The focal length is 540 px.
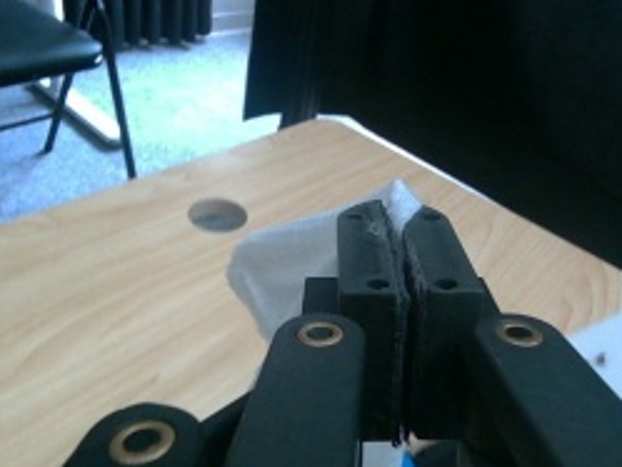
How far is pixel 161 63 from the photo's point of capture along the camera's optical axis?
220.2 cm

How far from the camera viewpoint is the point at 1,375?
313mm

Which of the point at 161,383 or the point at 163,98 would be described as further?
the point at 163,98

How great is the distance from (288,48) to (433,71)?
16.41 inches

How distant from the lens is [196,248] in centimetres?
42.9

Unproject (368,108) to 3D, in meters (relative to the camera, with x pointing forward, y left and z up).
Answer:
(1.581, -0.170, 0.365)

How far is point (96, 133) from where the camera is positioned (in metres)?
1.646

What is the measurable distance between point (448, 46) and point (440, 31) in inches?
1.68

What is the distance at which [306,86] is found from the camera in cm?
152.1

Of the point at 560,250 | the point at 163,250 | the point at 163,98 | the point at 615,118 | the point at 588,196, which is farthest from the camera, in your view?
the point at 163,98

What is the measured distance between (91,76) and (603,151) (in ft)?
5.651

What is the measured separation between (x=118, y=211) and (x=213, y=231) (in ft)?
0.260

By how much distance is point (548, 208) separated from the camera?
1.301 metres

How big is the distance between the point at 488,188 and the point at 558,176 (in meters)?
0.187

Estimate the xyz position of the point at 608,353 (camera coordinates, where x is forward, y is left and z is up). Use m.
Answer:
(0.210, -0.118, -0.048)

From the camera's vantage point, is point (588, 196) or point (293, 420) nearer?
point (293, 420)

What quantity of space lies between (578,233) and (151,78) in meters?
1.591

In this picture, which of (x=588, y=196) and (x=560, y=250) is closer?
(x=560, y=250)

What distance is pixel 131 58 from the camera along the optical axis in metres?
2.181

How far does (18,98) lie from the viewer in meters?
1.789

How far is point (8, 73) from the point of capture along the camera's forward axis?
1.042 m

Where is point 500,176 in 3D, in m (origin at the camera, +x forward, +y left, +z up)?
(1.364, -0.486, 0.147)

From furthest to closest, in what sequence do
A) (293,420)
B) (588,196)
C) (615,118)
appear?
1. (588,196)
2. (615,118)
3. (293,420)
